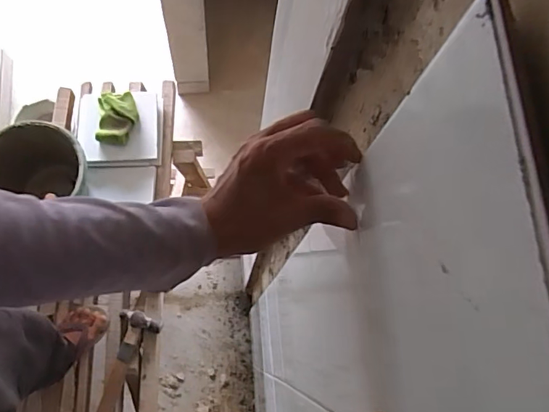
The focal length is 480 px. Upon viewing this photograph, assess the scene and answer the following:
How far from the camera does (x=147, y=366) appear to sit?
1.146 meters

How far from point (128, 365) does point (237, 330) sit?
0.870 metres

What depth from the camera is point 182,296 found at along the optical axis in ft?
6.449

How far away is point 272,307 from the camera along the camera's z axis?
198.3 cm

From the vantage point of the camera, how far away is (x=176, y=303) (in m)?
1.965

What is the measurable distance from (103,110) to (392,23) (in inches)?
41.11

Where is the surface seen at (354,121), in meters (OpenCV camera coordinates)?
(0.066, -0.069, 0.403)

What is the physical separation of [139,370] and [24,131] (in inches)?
25.20

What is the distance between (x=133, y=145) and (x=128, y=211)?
0.963 m

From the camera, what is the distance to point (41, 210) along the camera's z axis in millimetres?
313

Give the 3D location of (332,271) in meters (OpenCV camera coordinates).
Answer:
(0.243, 0.275, 2.018)

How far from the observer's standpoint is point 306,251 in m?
2.042

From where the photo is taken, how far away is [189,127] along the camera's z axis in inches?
88.06

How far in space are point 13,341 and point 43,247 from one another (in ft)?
1.481

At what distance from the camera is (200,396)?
1.873 metres

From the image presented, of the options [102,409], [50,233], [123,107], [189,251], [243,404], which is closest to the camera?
[50,233]

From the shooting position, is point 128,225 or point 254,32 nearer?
point 128,225

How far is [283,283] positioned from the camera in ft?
6.632

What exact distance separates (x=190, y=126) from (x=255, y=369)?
1.134 meters

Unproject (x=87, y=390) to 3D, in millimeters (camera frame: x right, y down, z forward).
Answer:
(-464, 458, 1135)

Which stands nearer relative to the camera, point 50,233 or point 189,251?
point 50,233

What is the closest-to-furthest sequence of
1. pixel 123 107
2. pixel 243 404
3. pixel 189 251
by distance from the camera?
1. pixel 189 251
2. pixel 123 107
3. pixel 243 404
